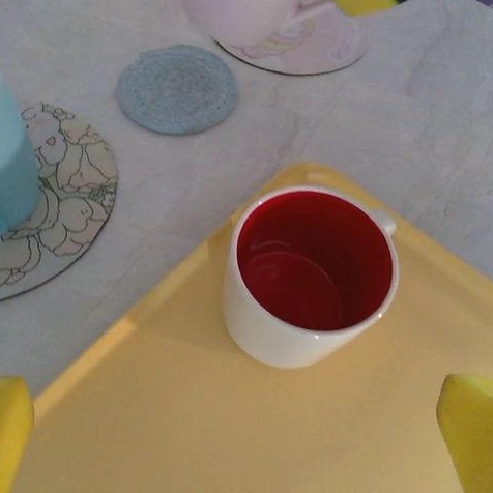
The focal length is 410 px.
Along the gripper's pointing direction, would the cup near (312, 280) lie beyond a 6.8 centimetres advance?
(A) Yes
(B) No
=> A
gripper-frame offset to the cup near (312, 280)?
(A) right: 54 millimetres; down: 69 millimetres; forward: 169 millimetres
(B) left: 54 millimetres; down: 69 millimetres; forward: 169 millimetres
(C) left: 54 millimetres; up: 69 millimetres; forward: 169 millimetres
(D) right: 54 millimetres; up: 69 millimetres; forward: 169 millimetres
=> A
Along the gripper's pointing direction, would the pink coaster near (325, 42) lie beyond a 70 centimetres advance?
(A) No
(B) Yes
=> A
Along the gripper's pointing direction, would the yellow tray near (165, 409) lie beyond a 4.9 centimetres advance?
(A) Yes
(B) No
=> A
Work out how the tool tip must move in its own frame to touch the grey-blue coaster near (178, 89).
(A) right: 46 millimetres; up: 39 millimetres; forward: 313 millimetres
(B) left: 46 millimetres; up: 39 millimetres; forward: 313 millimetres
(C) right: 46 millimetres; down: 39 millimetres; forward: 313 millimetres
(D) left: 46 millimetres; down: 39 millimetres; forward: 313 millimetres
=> B
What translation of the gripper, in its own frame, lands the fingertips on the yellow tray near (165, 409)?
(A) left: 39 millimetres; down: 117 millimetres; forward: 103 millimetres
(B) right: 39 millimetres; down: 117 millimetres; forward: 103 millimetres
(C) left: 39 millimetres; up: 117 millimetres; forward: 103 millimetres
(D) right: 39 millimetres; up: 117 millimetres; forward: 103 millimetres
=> A
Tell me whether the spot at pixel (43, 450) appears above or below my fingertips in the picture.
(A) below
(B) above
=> A
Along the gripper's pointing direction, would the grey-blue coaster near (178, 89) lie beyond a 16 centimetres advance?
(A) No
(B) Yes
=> B
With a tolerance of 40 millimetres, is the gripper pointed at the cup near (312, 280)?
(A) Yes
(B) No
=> B
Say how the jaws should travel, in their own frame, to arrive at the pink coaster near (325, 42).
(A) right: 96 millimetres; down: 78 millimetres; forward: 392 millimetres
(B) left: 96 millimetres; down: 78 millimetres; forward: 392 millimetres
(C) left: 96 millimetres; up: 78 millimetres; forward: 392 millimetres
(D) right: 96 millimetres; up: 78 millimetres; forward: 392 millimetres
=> D
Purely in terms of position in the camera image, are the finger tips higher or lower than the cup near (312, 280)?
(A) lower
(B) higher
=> A
